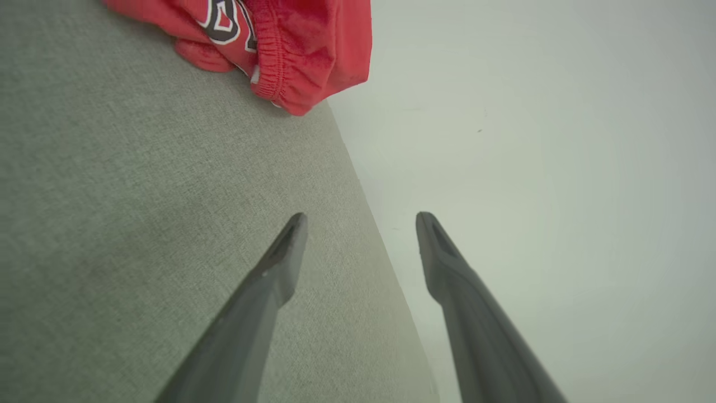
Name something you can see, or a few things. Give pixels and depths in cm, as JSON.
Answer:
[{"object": "garment", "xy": [279, 39], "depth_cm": 18.1}]

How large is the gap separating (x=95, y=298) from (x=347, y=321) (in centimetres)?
21.3

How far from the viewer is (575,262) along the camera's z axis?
2.149 feet

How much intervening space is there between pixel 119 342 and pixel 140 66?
0.141 m

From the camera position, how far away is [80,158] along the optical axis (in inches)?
4.44

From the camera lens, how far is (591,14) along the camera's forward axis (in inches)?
17.62

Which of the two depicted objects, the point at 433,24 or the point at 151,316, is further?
the point at 433,24

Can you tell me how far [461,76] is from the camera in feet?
1.742

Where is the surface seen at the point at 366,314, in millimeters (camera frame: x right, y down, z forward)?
(11, 122, 327)

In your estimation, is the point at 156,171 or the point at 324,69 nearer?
the point at 156,171

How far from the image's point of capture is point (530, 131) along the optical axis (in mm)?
553

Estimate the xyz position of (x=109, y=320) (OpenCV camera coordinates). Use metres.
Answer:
(-0.108, 0.046, 0.113)

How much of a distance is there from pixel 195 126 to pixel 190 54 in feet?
0.149

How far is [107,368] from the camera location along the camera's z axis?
0.359 ft

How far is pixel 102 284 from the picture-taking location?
0.113m

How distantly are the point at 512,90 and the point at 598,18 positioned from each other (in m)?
0.176

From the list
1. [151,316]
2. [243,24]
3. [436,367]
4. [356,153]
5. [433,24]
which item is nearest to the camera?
[151,316]

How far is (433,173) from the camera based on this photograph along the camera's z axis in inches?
24.45
